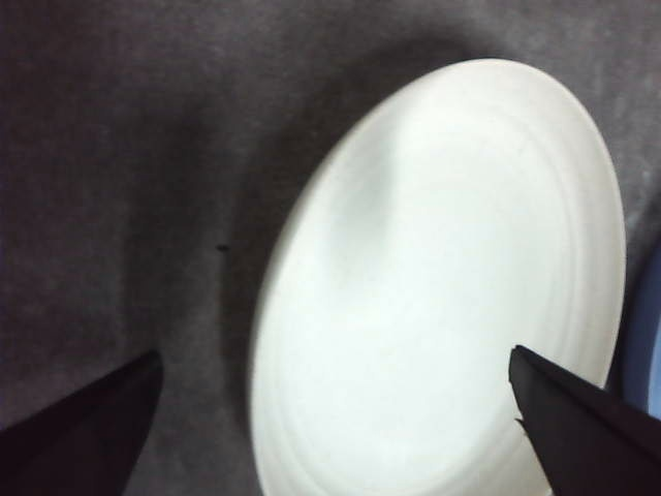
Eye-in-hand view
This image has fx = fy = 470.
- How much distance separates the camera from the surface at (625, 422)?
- 3.3 in
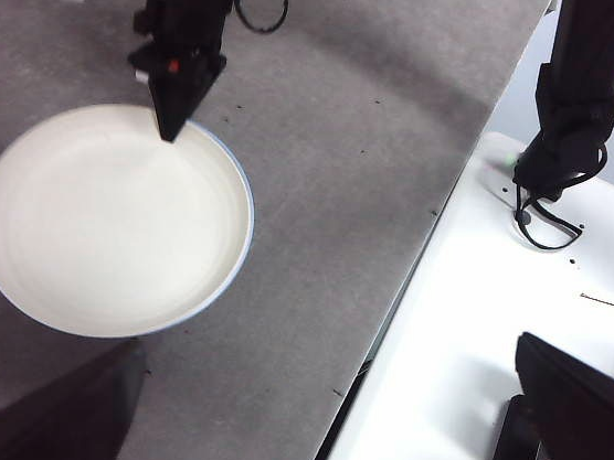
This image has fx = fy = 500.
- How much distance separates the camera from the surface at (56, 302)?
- 14.0 in
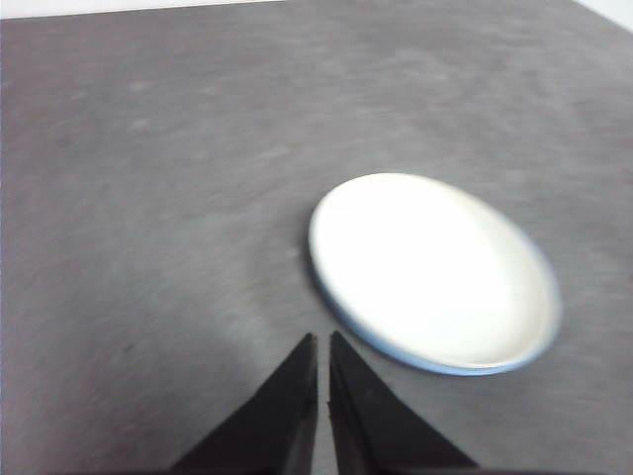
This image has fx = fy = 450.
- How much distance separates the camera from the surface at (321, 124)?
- 21.0 in
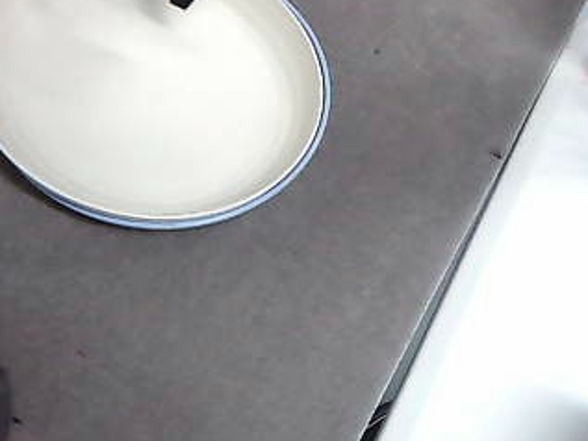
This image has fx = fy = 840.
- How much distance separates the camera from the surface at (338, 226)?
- 19.7 in
